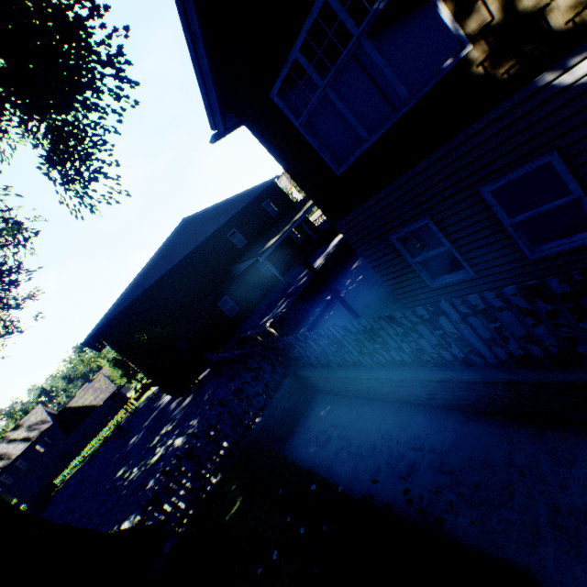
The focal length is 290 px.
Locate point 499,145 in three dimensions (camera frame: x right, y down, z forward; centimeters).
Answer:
(302, -217, 430)

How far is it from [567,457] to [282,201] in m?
28.0

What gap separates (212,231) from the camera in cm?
2478

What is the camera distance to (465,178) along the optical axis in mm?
4867

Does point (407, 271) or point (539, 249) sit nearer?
point (539, 249)

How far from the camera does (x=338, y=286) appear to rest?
15742mm

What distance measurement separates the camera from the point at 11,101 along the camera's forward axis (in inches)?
420

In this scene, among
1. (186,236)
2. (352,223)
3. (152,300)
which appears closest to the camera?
(352,223)

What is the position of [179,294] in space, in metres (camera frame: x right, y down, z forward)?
(-8.71, 0.10, 22.38)

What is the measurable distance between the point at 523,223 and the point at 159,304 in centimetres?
2127

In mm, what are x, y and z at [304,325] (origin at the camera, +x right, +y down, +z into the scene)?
(524, 1573, 14586)

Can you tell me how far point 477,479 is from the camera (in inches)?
163

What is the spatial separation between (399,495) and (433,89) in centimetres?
630

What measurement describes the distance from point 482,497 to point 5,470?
71.1 meters

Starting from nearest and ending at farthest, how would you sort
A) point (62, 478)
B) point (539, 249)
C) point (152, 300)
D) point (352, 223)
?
point (539, 249), point (352, 223), point (152, 300), point (62, 478)

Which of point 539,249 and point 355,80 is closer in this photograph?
point 539,249

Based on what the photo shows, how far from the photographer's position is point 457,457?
4562 mm

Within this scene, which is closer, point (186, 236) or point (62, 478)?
point (186, 236)

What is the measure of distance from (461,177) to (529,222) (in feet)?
14.2

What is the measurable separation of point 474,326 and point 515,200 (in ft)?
25.2

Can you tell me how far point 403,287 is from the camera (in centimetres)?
744

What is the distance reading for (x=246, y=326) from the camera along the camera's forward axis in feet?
71.5

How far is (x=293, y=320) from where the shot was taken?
1503 cm
